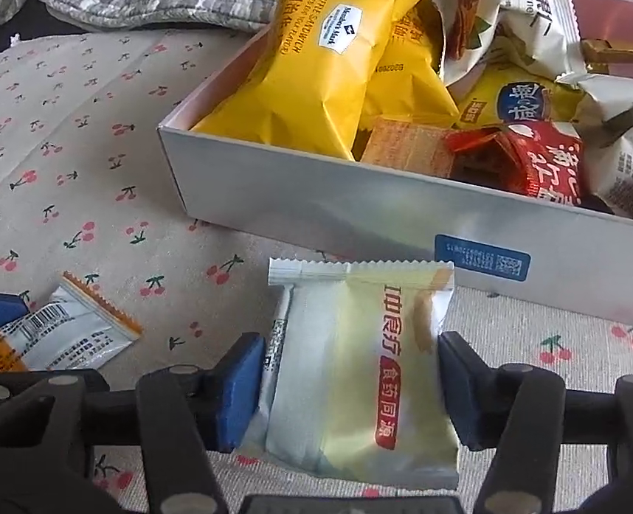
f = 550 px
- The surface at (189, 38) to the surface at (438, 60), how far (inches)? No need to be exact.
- about 9 in
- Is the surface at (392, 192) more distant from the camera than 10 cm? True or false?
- true
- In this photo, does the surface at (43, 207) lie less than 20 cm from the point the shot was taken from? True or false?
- false
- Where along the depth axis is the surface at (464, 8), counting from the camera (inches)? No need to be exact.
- about 9 in
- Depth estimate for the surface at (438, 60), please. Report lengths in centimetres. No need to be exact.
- about 23 cm
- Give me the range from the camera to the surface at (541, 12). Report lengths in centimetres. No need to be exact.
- about 20 cm
